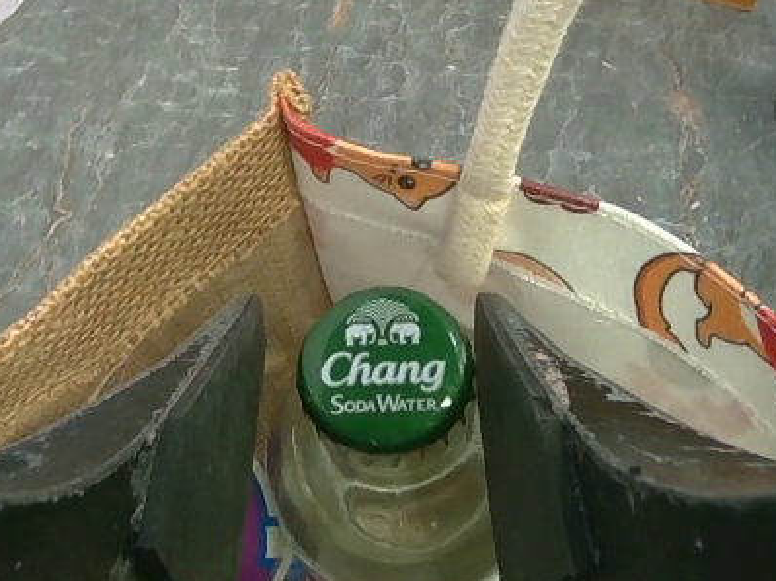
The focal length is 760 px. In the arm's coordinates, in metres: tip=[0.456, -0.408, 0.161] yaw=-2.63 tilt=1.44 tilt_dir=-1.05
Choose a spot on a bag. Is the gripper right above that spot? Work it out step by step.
Bag: pixel (299, 215)
Going straight down, the gripper lands at: (422, 476)
Error right in the picture: about -0.019 m
Error up in the picture: about 0.036 m
Picture right, in the arm's axes = (cos(yaw), sin(yaw)) = (cos(-2.63), sin(-2.63)) = (-0.872, -0.490)
Picture up, in the arm's axes = (-sin(yaw), cos(yaw)) = (0.490, -0.872)
Move = error right * picture right + error up * picture up = -0.019 * (-0.872, -0.490) + 0.036 * (0.490, -0.872) = (0.034, -0.022) m
Goal = tip + move = (0.456, -0.408) + (0.034, -0.022) = (0.490, -0.430) m
Distance to move = sqrt(0.034^2 + (-0.022)^2) = 0.040 m
Lined up (within 0.02 m)? 0.040 >= 0.02, so no
